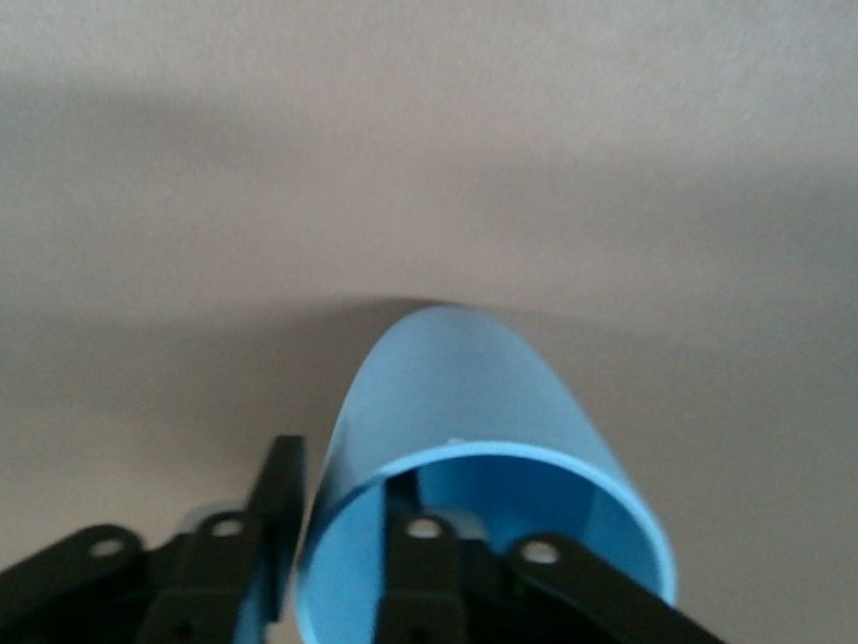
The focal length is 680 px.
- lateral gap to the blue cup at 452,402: Right by 2.5 cm
